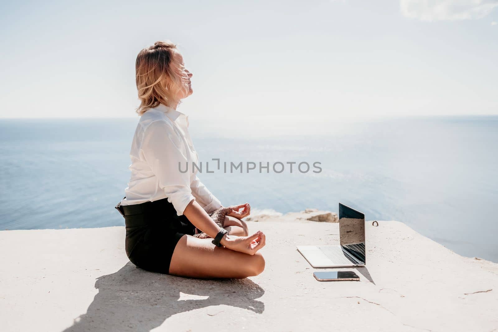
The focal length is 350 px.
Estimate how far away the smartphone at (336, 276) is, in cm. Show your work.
Edge pixels: (313, 276), (358, 275)
Actual size parallel to the image plane ≈ 31.2 cm
Apparent size = √((358 − 313)² + (276 − 275)²) = 45 px
Distance from the camera = focal length × actual size / apparent size = 350 × 31.2 / 45 = 242.7 cm
